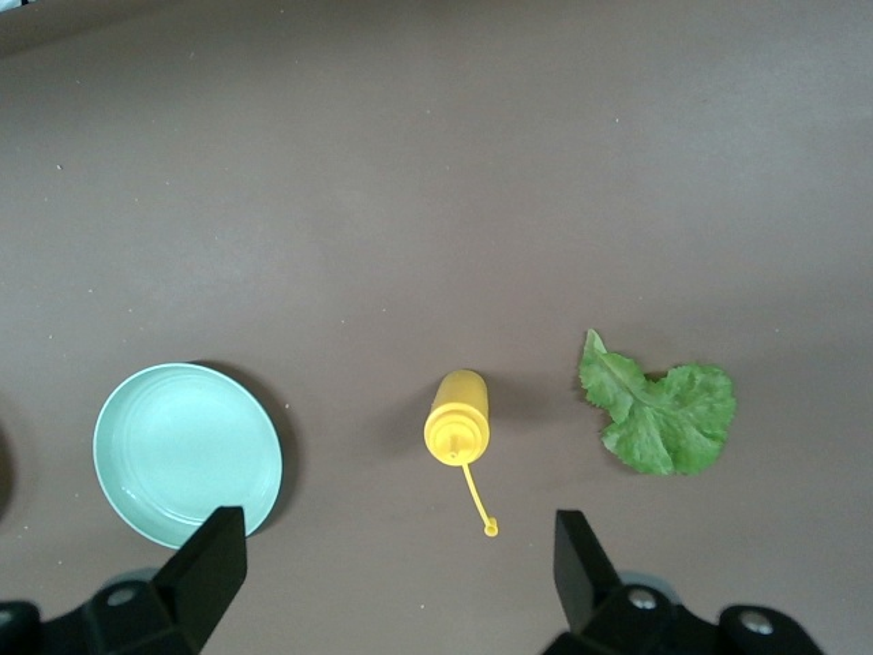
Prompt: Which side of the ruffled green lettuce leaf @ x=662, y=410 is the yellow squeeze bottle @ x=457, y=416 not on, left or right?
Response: right

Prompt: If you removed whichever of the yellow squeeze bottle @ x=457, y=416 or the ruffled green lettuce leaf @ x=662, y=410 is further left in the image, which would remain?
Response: the ruffled green lettuce leaf

